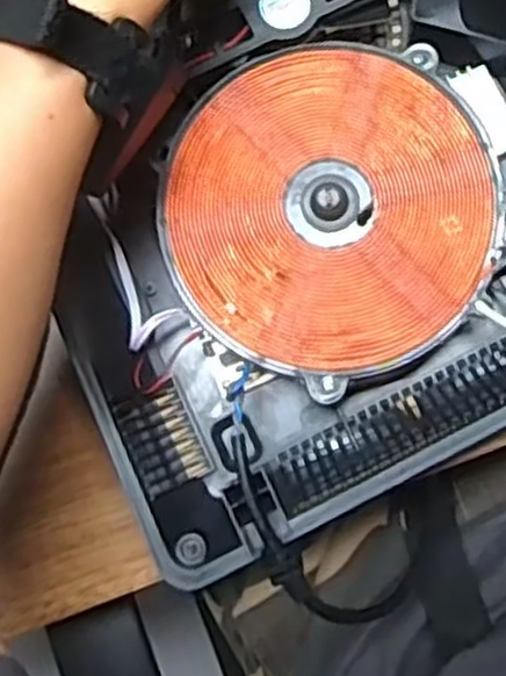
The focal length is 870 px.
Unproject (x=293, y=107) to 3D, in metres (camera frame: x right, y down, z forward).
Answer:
(0.019, -0.110, 0.405)

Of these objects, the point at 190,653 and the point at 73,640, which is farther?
the point at 190,653

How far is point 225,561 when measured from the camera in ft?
1.296

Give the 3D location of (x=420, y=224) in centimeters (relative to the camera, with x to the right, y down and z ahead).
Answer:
(7.7, -5.2, 39.5)

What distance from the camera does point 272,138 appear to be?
0.405m

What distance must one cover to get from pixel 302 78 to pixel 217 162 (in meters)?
0.058

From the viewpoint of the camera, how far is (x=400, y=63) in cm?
40.1

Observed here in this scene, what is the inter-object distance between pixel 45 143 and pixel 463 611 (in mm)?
367

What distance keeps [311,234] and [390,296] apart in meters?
0.046

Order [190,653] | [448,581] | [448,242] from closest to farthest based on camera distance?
[448,242] < [448,581] < [190,653]

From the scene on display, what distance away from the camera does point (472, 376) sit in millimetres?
423

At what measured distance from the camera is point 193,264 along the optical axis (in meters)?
0.403

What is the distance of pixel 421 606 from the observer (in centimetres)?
53.6

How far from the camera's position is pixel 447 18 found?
436mm

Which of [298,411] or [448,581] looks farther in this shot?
[448,581]

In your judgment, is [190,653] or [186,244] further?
[190,653]

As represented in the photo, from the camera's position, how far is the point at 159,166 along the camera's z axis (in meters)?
0.411

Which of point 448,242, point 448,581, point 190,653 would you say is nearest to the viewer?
point 448,242

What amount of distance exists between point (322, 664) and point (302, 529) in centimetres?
22.0

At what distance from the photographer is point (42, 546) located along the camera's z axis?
1.494 ft

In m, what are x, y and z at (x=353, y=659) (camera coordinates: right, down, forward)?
(0.062, 0.189, 0.553)

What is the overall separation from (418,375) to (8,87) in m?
0.234

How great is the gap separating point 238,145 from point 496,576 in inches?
11.83
